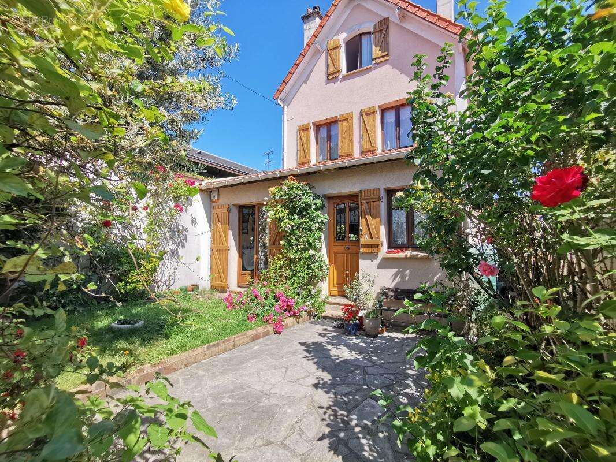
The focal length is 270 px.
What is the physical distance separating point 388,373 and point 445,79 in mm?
3376

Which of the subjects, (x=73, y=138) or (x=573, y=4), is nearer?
(x=73, y=138)

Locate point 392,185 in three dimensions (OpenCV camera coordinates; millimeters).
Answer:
(1803, -973, 5770)

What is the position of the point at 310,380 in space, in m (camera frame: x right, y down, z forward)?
(0.03, 1.85, 3.34)

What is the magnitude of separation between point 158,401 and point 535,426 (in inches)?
134

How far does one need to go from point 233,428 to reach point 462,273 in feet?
9.36

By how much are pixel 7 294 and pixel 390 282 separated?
5665mm

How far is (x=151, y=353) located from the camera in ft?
12.3

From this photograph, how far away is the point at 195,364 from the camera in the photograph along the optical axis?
3.88 meters

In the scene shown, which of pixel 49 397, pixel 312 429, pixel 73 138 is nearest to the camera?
pixel 49 397

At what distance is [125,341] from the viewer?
13.3 ft

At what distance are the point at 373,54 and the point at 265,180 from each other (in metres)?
4.43

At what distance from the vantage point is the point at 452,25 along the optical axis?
6.12 meters

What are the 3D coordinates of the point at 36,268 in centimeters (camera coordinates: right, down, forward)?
(-85, 12, 84)

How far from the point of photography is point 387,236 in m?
5.96

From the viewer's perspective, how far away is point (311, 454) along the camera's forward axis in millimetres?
2172

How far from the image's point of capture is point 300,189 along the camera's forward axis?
6371 mm

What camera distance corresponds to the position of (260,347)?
4.48 metres

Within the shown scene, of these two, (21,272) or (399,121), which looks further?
(399,121)

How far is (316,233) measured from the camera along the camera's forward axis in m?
6.34

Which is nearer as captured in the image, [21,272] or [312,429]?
[21,272]

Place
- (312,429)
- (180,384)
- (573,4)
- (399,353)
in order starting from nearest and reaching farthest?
(573,4), (312,429), (180,384), (399,353)

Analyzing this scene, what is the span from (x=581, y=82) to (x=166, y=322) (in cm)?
576
